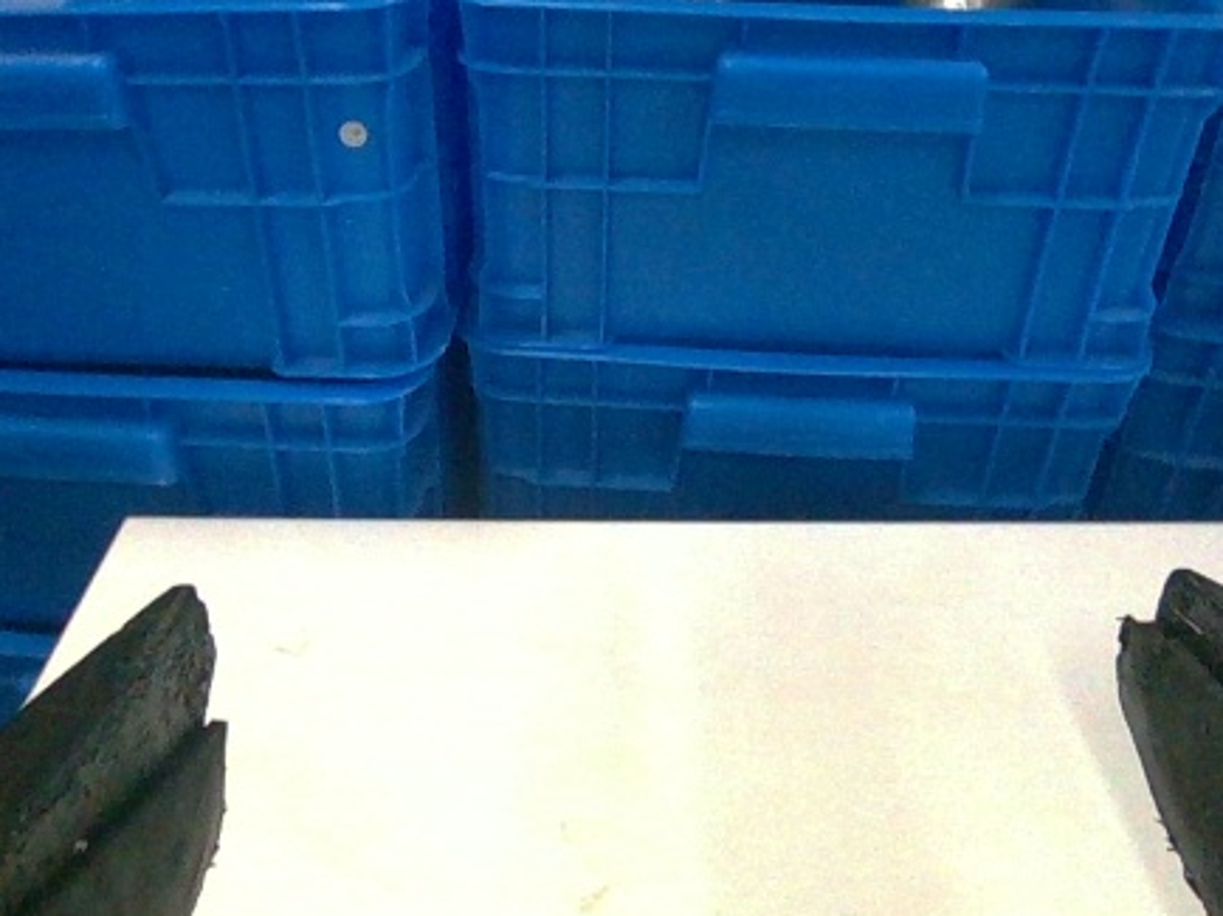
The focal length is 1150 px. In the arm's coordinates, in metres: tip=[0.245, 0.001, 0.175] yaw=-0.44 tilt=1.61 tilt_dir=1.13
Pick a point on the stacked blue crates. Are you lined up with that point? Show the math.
Stacked blue crates: pixel (827, 176)
Going straight down, the gripper lands: below the image
Gap right in the image ~ 0.092 m
Gap up in the image ~ 0.366 m
Image right, in the arm's axes = (cos(yaw), sin(yaw)) = (cos(-0.44), sin(-0.44)) = (0.905, -0.426)
Image up, in the arm's axes = (-sin(yaw), cos(yaw)) = (0.426, 0.905)
Move = gap right * image right + gap up * image up = 0.092 * (0.905, -0.426) + 0.366 * (0.426, 0.905) = (0.239, 0.292) m
Target = tip + move = (0.245, 0.001) + (0.239, 0.292) = (0.484, 0.293) m
Distance to move = sqrt(0.239**2 + 0.292**2) = 0.377 m
Lined up (within 0.02 m)? 0.377 >= 0.02, so no
